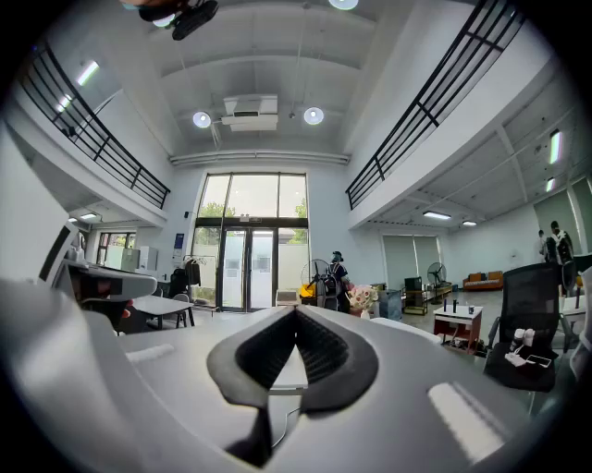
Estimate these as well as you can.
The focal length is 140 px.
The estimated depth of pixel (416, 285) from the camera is 341 centimeters.
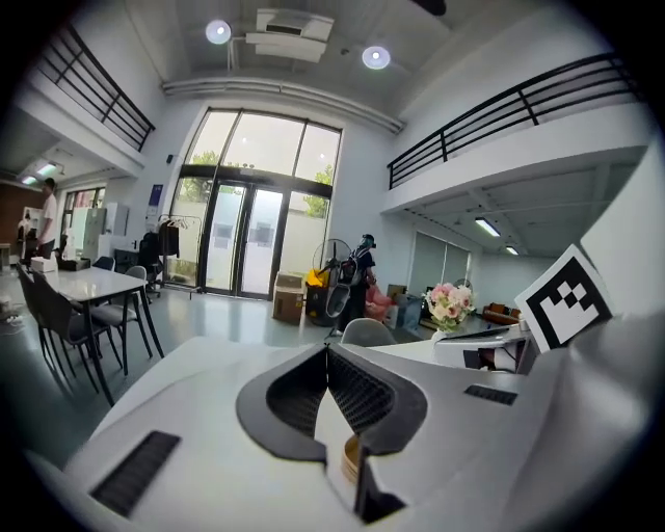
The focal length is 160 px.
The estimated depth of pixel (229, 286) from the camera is 303 centimeters.
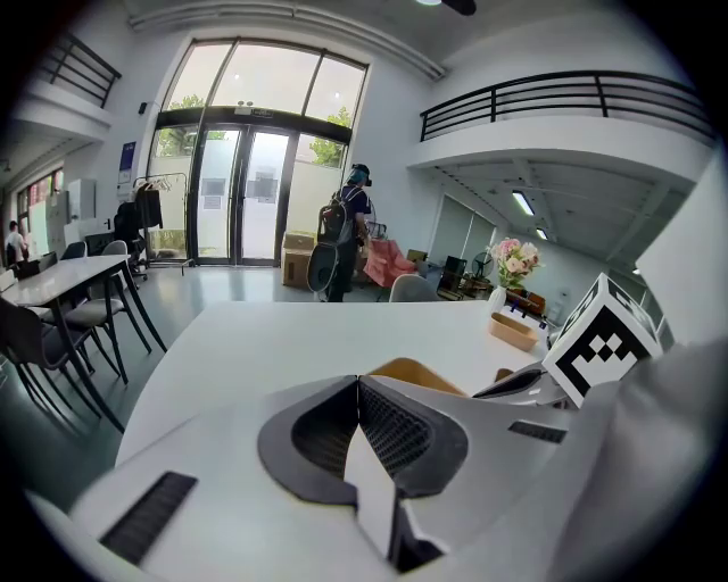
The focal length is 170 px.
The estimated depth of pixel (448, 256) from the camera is 447 centimeters.
